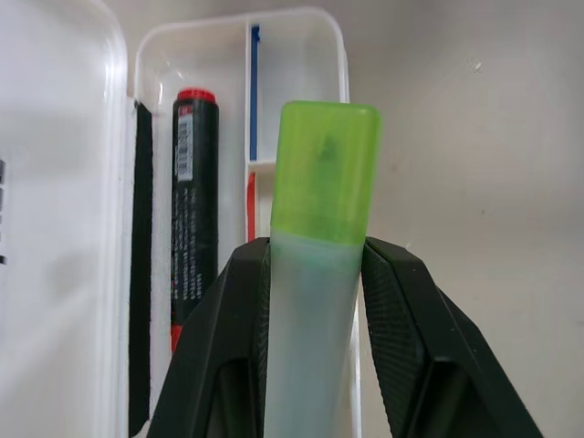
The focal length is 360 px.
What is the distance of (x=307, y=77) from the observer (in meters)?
0.156

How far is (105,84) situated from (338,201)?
0.109 metres

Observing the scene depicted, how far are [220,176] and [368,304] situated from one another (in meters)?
0.095

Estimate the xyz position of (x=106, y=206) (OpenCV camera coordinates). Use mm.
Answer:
(-70, -5, 135)

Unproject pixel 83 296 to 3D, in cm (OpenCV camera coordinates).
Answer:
(-7.3, 2.7, 12.5)

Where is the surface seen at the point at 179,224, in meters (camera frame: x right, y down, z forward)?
(-0.045, 0.002, 0.145)

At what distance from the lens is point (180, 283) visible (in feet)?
0.462

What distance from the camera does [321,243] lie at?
9.1cm

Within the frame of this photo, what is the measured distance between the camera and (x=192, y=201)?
0.147 meters

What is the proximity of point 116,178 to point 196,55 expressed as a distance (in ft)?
0.228

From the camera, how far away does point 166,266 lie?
15.5cm

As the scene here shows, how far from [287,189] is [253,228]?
5.8cm

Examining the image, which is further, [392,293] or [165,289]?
[165,289]

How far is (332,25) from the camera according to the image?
15.0 centimetres

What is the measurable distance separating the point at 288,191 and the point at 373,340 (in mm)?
43

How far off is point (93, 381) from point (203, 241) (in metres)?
0.063

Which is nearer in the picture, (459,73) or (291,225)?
(291,225)

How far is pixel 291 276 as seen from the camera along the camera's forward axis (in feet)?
0.310

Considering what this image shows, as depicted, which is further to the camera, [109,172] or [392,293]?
[109,172]

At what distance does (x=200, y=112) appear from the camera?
5.97 inches

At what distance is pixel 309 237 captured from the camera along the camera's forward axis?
0.092 m
